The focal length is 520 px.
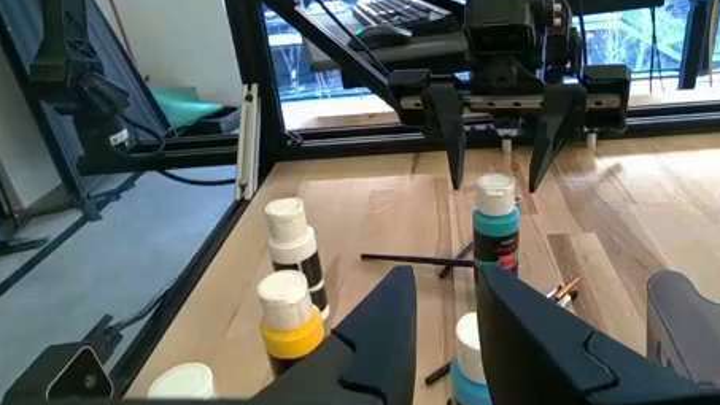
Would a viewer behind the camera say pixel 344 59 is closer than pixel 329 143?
Yes

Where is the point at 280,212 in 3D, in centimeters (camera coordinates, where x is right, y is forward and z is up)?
(-5.3, 35.9, -0.6)

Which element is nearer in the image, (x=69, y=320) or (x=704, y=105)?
(x=704, y=105)

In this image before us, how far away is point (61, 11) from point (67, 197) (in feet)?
8.245

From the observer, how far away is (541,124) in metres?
0.361

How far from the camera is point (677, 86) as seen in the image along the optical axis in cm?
249.8

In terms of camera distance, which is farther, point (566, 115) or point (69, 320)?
point (69, 320)

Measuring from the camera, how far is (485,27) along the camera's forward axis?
351 mm

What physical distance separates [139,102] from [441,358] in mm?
3212

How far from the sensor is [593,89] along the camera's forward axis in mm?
356

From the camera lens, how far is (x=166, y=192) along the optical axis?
286.7 centimetres

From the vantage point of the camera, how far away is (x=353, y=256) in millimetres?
480

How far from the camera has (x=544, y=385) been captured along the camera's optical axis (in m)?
0.067

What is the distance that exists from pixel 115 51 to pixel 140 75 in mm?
278

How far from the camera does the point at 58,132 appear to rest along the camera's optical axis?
2.604m

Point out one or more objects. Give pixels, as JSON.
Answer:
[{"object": "blue bottle", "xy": [472, 370]}]

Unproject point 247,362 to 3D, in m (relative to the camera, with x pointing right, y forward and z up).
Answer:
(-0.079, 0.375, -0.114)

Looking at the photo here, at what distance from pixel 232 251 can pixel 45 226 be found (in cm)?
254.8
